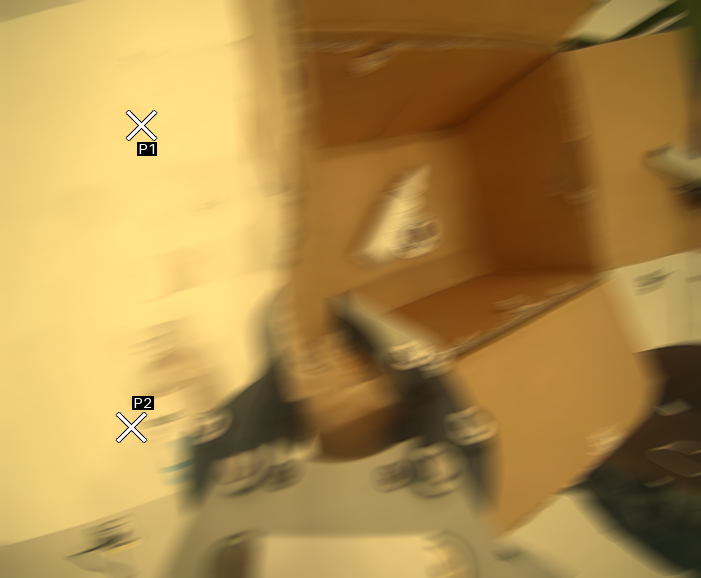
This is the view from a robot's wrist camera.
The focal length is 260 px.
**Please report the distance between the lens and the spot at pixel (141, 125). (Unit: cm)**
About 27.6 centimetres

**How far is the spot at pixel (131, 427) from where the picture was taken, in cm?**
About 28.5 centimetres

